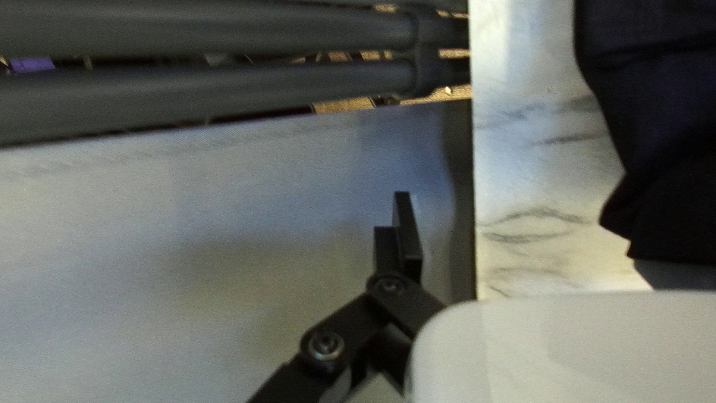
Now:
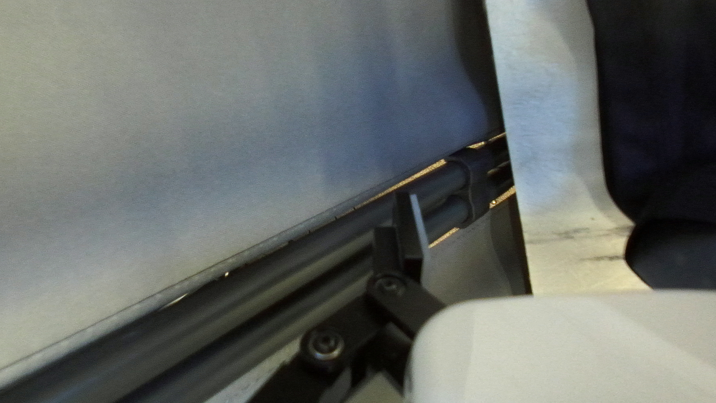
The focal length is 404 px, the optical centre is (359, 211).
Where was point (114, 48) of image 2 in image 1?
out of view
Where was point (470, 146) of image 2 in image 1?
[428, 5]
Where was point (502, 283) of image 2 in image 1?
[443, 184]
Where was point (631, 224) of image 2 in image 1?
[591, 94]
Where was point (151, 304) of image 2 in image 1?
out of view
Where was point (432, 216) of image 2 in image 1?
[366, 64]
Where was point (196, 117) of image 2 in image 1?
out of view
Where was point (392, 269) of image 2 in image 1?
on the gripper
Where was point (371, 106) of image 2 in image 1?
out of view
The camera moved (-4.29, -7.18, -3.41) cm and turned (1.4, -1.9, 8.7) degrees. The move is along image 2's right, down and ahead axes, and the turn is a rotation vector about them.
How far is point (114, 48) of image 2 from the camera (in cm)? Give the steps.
In image 1: out of view, so can't triangulate
Depth by eye ≈ 13.3 cm
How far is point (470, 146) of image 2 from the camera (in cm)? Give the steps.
In image 1: (428, 5)
Lens distortion: small
With the camera's turn undone = (428, 5) rotated by (-1.4, 1.9, -8.7) degrees = (410, 7)
Shift in y = 7 − 146 = -139 px
Pixels from centre = 7 − 211 = -204 px
Depth = (focal length × move down − pixels from centre × move ahead) / shift = (404 × (-7.18) − (-204) × (-3.41)) / (-139) = (-2900.72 − 695.64) / (-139) = -3596.36 / (-139) = 25.9 cm
